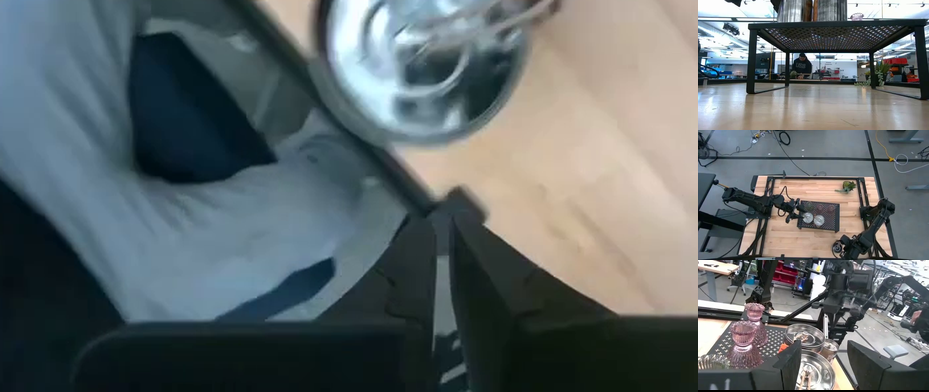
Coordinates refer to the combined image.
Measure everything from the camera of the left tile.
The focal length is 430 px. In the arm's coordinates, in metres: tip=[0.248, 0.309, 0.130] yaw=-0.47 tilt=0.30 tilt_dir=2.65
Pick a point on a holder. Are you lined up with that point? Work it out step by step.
Holder: at (426, 29)
Where the gripper would land: (496, 108)
Error right in the picture ~ -0.017 m
Error up in the picture ~ 0.045 m
Picture right, in the arm's axes = (cos(yaw), sin(yaw)) = (cos(-0.47), sin(-0.47)) = (0.892, -0.453)
Picture up, in the arm's axes = (-sin(yaw), cos(yaw)) = (0.453, 0.892)
Move = error right * picture right + error up * picture up = -0.017 * (0.892, -0.453) + 0.045 * (0.453, 0.892) = (0.005, 0.048) m
Target = tip + move = (0.248, 0.309) + (0.005, 0.048) = (0.253, 0.357) m
Length of the move = sqrt(0.005**2 + 0.048**2) = 0.048 m
Lined up (within 0.02 m)? 0.048 >= 0.02, so no
